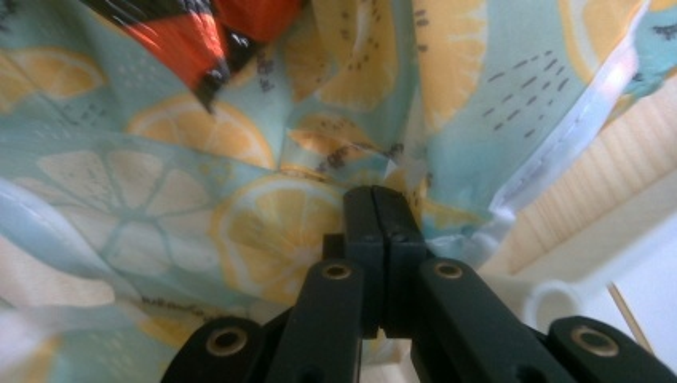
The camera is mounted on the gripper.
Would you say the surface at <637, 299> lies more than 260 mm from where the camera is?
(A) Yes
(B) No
(B)

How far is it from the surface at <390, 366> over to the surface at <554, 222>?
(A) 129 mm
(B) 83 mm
(B)

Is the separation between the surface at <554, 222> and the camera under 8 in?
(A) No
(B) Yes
(B)

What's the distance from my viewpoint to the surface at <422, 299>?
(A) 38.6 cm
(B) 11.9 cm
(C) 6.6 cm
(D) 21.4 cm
(C)

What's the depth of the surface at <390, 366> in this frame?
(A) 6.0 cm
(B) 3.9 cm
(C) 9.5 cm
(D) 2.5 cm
(C)

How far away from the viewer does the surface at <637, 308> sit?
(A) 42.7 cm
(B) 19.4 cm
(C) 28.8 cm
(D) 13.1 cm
(D)

